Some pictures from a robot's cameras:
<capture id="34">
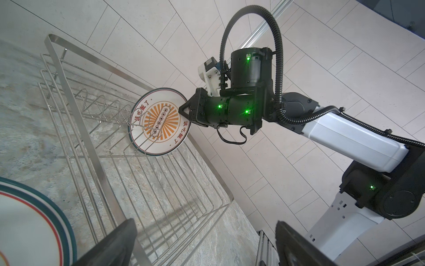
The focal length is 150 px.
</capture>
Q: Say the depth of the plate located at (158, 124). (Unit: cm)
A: Roughly 40.5 cm.
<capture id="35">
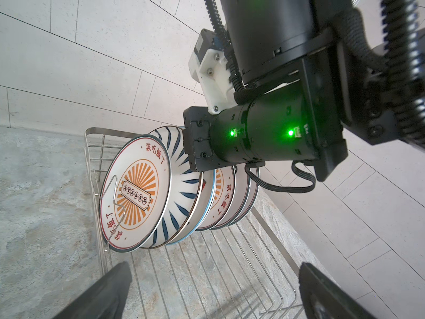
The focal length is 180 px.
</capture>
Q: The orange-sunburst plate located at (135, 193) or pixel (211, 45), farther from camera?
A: The orange-sunburst plate located at (135, 193).
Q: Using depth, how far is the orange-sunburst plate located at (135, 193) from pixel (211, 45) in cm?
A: Roughly 23.5 cm.
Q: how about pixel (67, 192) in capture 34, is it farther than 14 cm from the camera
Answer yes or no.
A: Yes.
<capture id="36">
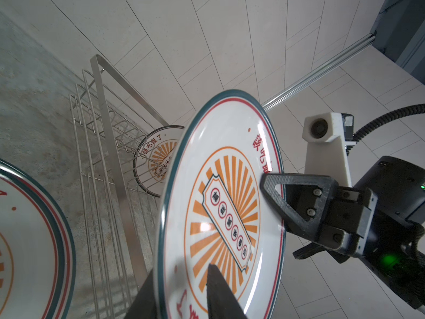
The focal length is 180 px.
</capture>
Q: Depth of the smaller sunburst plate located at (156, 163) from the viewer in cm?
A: Roughly 42.9 cm.
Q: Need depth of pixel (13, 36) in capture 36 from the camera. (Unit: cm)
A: Roughly 28.6 cm.
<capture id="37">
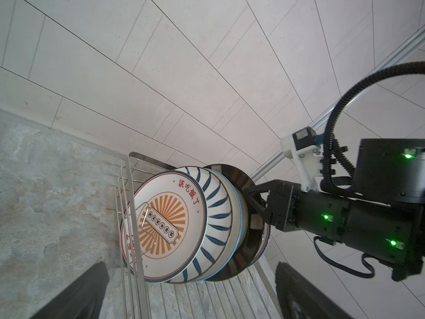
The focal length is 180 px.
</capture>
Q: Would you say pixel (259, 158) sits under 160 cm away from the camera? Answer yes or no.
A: Yes.
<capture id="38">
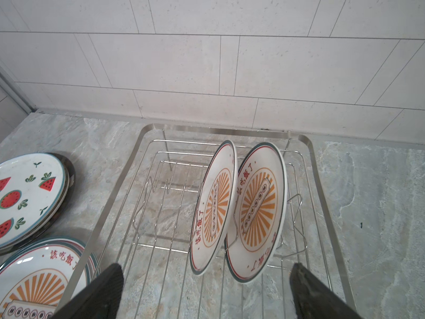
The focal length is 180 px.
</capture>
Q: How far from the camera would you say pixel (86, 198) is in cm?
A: Roughly 37.3 cm.
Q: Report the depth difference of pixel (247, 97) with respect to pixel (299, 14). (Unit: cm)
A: Roughly 12.6 cm.
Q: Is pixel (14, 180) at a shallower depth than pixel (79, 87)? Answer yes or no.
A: Yes.
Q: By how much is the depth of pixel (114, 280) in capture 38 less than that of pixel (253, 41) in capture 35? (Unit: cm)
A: 3.6 cm.
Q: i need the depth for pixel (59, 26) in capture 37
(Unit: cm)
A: Roughly 30.2 cm.
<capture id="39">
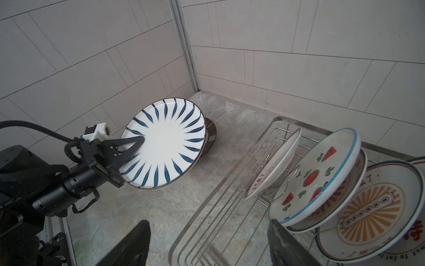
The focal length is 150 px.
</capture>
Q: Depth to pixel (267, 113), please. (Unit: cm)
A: Roughly 59.0 cm.
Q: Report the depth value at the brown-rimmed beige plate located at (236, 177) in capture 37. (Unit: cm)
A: Roughly 39.1 cm.
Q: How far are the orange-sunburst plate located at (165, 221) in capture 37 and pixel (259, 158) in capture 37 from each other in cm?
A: Roughly 63.2 cm.
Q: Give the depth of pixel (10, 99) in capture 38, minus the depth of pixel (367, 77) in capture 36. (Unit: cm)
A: -35.0 cm.
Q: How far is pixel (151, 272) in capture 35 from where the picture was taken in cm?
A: Roughly 30.4 cm.
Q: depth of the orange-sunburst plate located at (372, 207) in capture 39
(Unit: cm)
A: Roughly 23.6 cm.
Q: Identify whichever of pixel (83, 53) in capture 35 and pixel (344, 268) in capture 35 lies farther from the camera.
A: Pixel (344, 268) in capture 35.
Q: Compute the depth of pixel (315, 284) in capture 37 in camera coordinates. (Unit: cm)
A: Roughly 67.4 cm.
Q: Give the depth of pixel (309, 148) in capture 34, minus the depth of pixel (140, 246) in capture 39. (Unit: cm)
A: 60.4 cm.
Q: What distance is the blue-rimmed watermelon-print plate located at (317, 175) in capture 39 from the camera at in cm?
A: Roughly 26.7 cm.
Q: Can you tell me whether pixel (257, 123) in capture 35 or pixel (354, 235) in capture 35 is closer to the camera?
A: Pixel (257, 123) in capture 35.
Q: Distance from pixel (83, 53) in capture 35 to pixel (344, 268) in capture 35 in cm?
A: Roughly 94.2 cm.
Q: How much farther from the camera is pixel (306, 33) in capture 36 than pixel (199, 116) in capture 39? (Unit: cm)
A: 42.4 cm.
